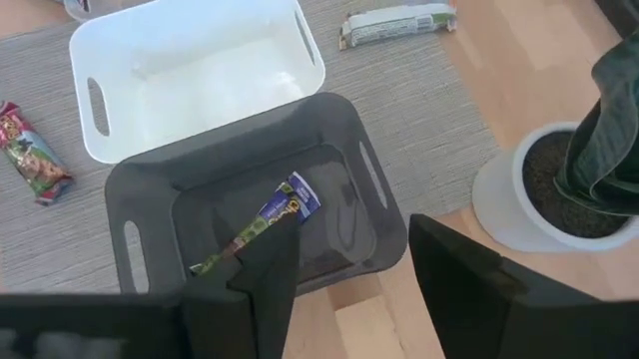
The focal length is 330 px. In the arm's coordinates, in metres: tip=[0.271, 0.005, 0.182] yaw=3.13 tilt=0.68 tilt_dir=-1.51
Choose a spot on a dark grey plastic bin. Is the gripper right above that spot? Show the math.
Dark grey plastic bin: at (140, 199)
Where the gripper would land: (340, 267)
Error right in the image ~ -0.156 m
Error up in the image ~ 0.046 m
Image right, in the arm's axes = (cos(yaw), sin(yaw)) = (cos(3.13), sin(3.13)) = (-1.000, 0.012)
Image up, in the arm's axes = (-sin(yaw), cos(yaw)) = (-0.012, -1.000)
Move = error right * image right + error up * image up = -0.156 * (-1.000, 0.012) + 0.046 * (-0.012, -1.000) = (0.155, -0.048) m
New position = tip + move = (0.271, 0.005) + (0.155, -0.048) = (0.426, -0.043) m
Distance to move = sqrt(0.155**2 + (-0.048)**2) = 0.162 m
Lined up (within 0.02 m)? 0.162 >= 0.02, so no
